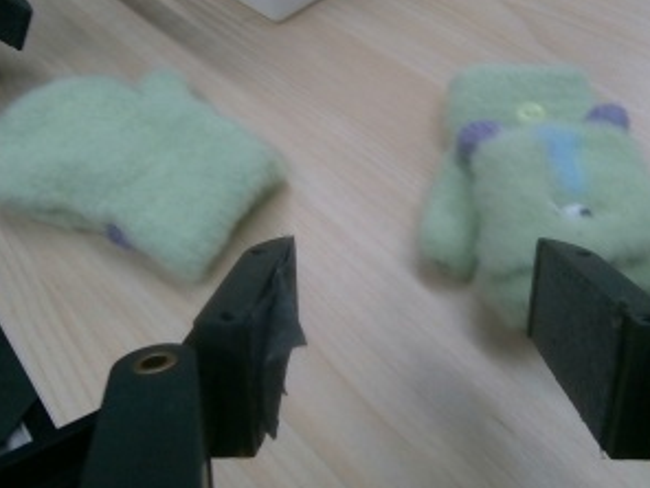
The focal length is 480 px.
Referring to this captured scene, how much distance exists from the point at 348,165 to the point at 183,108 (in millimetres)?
67

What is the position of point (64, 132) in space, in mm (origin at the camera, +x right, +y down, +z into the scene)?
(-96, -41, 186)

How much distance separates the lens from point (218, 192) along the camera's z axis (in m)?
0.167

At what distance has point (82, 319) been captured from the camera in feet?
0.564

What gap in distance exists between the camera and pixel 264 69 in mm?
231

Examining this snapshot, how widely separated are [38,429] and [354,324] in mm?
194

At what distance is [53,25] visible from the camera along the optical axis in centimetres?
28.1

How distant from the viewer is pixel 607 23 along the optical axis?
0.212 meters

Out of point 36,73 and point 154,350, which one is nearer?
point 154,350

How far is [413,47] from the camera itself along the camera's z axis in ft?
0.733

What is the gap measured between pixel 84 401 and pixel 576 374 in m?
0.142

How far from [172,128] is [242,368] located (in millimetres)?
136

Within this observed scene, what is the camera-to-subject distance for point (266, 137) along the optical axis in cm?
20.6

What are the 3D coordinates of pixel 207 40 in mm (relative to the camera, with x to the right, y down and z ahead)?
(-60, -105, 251)

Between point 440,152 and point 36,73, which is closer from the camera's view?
point 440,152

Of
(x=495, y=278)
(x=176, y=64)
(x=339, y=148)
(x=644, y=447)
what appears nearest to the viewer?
(x=644, y=447)

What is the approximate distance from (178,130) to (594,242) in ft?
0.480

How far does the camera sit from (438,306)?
0.496ft

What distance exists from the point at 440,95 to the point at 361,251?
0.277ft

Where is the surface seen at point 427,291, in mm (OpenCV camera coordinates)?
(34, 15, 155)

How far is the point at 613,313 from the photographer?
0.069 m

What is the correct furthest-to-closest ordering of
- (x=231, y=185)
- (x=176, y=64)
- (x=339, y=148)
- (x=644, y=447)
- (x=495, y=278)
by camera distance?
(x=176, y=64), (x=339, y=148), (x=231, y=185), (x=495, y=278), (x=644, y=447)

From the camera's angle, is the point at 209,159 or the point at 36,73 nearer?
the point at 209,159
